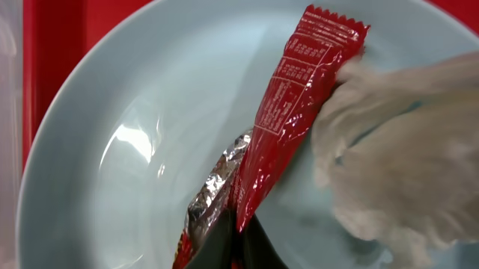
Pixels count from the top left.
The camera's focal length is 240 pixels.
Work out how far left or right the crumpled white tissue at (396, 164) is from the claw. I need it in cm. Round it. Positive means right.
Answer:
+5
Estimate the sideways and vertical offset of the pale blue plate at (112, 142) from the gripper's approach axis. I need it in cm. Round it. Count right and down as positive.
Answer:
-5, -3
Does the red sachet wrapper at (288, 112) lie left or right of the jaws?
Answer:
right
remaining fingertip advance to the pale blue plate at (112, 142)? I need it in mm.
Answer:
15
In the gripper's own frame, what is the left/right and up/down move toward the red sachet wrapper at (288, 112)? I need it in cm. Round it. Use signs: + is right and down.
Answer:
+2, -4
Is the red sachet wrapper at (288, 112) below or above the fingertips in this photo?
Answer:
above
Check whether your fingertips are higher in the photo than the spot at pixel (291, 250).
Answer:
yes
